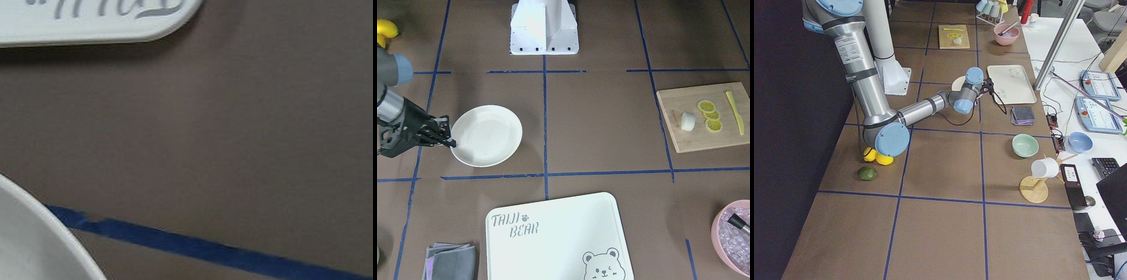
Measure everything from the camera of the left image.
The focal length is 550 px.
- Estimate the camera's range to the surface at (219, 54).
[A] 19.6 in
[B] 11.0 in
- [B]
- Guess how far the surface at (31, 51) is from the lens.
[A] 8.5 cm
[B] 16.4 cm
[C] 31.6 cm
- [C]
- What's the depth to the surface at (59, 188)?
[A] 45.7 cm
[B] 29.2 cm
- [B]
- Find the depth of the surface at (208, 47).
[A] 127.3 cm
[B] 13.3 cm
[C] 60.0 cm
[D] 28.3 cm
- [D]
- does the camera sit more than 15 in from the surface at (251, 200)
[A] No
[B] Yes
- [A]
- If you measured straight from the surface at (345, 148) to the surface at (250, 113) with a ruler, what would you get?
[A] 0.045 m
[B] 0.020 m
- [A]
